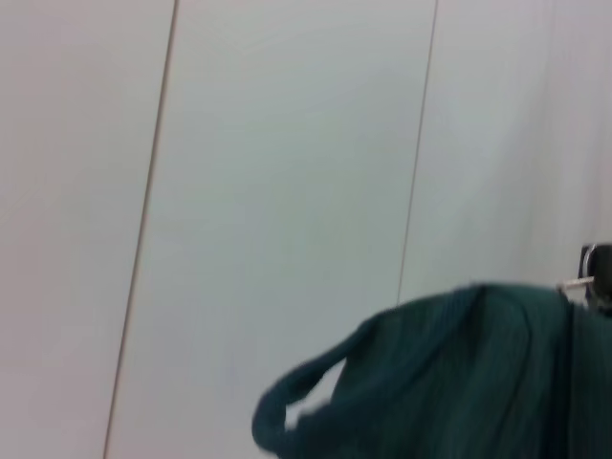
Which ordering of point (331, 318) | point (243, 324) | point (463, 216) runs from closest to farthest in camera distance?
point (243, 324) < point (331, 318) < point (463, 216)

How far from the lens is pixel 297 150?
59.3cm

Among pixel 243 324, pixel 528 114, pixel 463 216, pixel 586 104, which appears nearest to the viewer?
pixel 243 324

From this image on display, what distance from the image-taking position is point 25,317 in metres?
0.412

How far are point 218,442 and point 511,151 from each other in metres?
0.656

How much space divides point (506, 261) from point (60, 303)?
72.9 cm

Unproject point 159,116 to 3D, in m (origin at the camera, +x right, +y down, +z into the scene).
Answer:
(-0.114, -0.094, 0.475)

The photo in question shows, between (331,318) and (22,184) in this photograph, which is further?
(331,318)

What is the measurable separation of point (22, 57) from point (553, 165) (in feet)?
3.044

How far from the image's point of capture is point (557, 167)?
108.1 cm

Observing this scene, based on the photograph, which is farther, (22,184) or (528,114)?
(528,114)

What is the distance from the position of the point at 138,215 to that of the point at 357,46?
0.328 metres

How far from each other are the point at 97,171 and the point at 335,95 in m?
0.286

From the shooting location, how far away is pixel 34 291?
415 mm

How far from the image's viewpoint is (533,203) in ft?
3.318

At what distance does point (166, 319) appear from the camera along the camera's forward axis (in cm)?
49.5

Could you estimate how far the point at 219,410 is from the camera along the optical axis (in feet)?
1.777

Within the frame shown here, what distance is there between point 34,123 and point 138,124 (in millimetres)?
79

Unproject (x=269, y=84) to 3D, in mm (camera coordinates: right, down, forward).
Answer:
(-30, -142, 559)

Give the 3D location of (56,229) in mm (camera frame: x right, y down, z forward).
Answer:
(-175, -2, 423)

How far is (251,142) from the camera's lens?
1.802 ft

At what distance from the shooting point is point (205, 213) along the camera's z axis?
1.692 ft

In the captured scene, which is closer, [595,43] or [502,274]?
[502,274]
